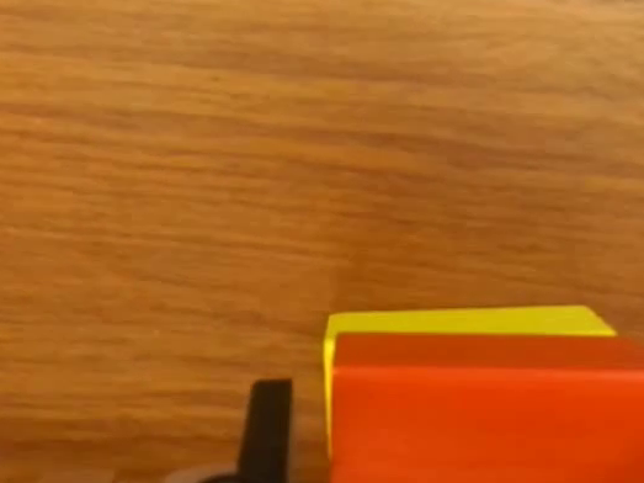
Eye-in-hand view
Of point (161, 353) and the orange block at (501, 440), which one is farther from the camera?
point (161, 353)
